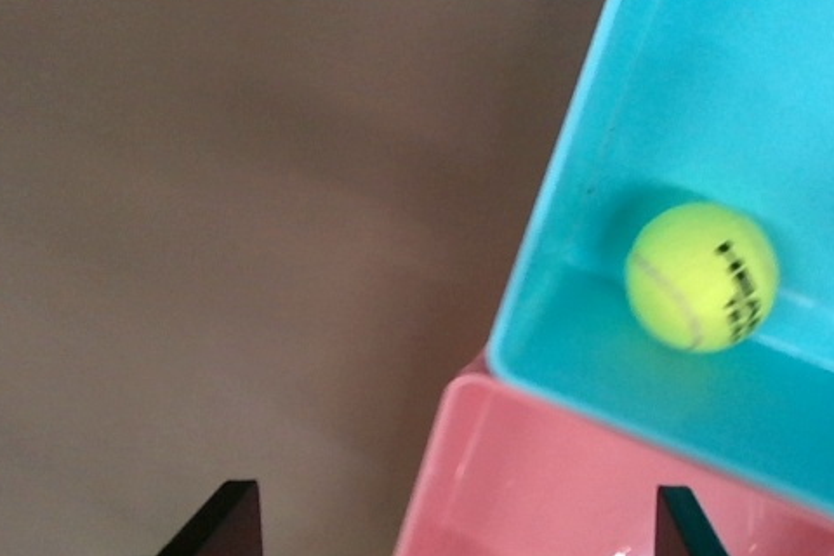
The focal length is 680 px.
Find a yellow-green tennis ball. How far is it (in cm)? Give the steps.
Position in the image: (702, 264)
Opposite edges: (626, 278), (777, 278)
Span in pixels = 777 - 626 = 151 px
Real span ≈ 6.9 cm
Distance from the camera = focal length * real span / span in pixels = 680 * 6.9 / 151 = 31.1 cm
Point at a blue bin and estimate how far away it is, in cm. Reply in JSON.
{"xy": [826, 52], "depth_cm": 29.8}
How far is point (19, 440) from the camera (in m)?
0.54
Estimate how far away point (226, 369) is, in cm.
45.8
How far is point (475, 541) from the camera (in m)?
0.46
